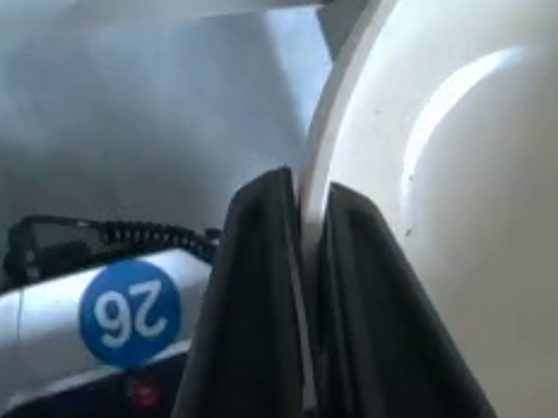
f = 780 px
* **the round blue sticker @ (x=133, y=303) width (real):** 9.4 cm.
